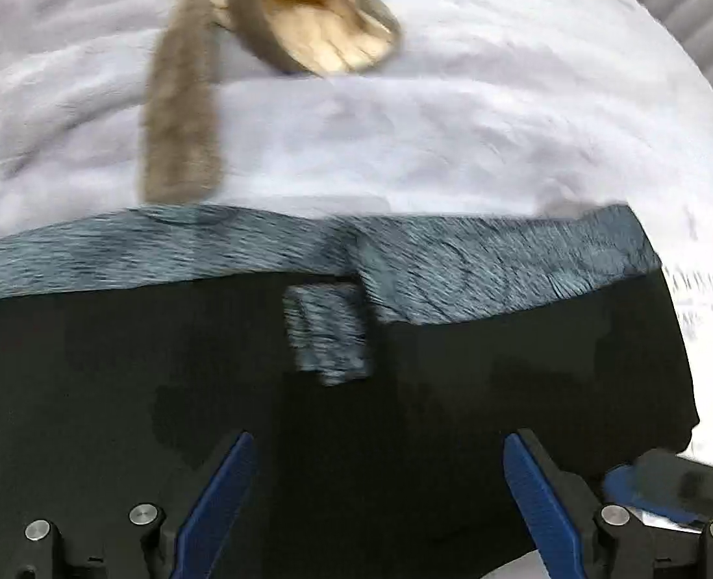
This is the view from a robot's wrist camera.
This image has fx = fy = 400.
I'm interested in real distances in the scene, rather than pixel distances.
* **range pixel <462, 43> to pixel <698, 415>:** 33.4 centimeters.
* **viewer distance to pixel <244, 336>:** 15.9 centimeters.
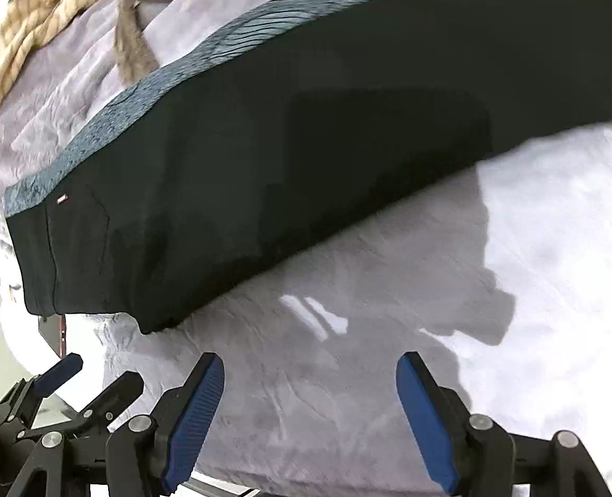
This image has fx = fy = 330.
* **range pixel <377, 292> to pixel <260, 478>:** 15.6 centimeters.
* **viewer distance to pixel <473, 331>:** 13.5 centimeters.
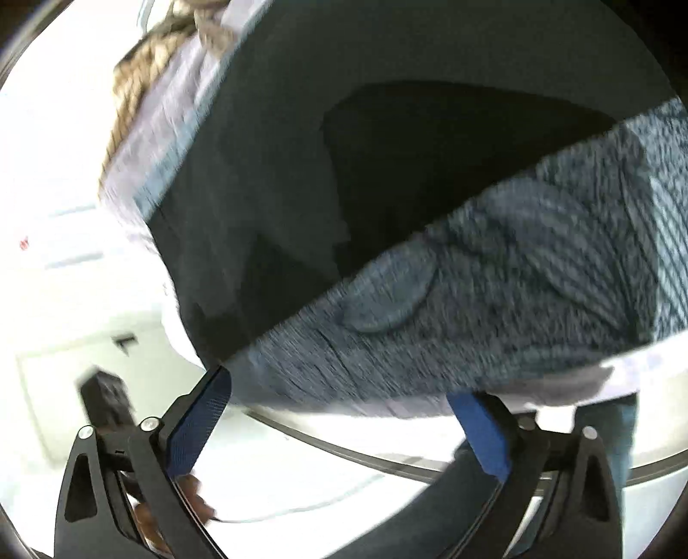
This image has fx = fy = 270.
* **range pixel <371, 510> to pixel <183, 472>:** 114.1 centimeters.
* **viewer distance to pixel <524, 305>:** 6.6 centimeters.
